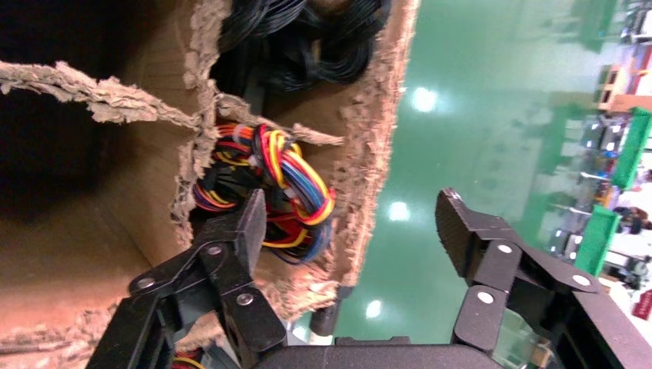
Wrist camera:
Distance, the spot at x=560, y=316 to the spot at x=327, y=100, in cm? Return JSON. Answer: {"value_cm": 18.5}
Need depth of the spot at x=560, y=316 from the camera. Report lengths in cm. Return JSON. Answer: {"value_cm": 9.3}
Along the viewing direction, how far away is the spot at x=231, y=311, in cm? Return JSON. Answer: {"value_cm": 8.1}
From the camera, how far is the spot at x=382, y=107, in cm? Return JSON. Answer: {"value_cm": 20.5}
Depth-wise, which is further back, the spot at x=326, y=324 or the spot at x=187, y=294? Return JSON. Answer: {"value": "spot at x=326, y=324"}
